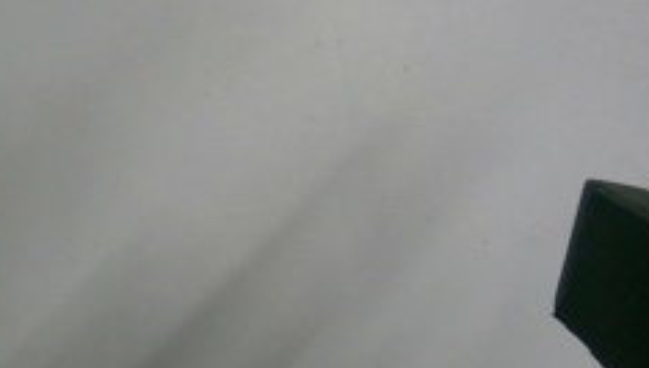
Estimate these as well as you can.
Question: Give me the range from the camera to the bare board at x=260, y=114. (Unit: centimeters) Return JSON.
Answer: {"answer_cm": 14.5}

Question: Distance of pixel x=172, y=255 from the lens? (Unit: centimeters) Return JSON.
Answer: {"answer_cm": 13.2}

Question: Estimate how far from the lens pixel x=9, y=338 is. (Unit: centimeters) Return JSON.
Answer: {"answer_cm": 11.7}

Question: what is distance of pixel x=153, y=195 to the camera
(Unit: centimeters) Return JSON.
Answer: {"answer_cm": 13.3}

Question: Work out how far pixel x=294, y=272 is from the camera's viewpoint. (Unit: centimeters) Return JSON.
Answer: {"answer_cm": 14.1}

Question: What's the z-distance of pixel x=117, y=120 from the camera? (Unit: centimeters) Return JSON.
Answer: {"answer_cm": 13.3}

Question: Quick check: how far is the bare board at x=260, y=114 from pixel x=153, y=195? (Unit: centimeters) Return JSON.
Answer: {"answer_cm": 3.2}

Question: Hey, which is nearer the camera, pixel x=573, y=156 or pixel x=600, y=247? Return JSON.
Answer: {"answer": "pixel x=600, y=247"}

